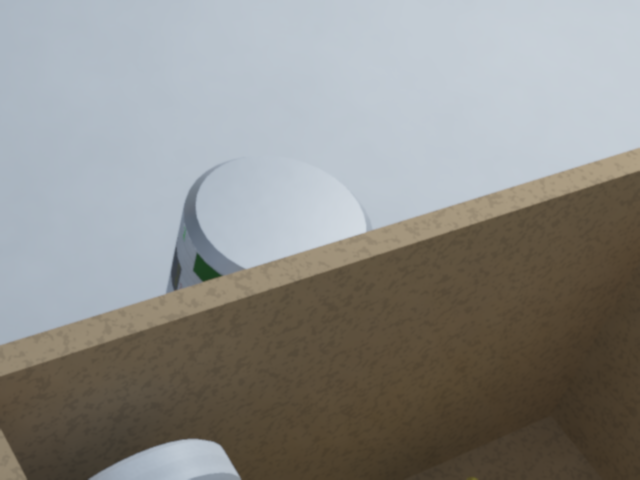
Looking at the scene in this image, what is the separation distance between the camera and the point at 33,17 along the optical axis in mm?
719

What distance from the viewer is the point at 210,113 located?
696 mm

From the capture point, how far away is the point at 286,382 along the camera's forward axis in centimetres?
43.3

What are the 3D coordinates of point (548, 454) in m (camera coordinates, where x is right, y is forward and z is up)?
(0.102, 0.582, -0.096)

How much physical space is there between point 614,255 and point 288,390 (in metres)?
0.149

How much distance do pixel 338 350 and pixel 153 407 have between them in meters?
0.071

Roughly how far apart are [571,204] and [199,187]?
14.0cm

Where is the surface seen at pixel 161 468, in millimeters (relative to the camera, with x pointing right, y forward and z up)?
(-43, 357, -63)

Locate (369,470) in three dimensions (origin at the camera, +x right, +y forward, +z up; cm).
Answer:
(2.0, 52.7, -9.3)

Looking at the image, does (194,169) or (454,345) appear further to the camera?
(194,169)

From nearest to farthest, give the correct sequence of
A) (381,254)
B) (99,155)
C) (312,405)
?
(381,254) → (312,405) → (99,155)

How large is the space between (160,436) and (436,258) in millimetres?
106

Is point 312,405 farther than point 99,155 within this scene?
No

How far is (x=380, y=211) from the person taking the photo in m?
0.672

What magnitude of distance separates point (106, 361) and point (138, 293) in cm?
23.4

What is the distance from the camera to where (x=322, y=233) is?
493 mm

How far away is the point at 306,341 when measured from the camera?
16.56 inches

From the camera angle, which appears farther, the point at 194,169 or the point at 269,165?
the point at 194,169

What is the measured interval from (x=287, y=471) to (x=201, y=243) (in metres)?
0.091

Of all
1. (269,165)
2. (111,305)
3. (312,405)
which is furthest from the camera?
(111,305)

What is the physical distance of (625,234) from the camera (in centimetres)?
49.8

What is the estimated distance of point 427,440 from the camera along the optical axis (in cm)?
53.8

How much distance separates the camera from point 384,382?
18.70 inches
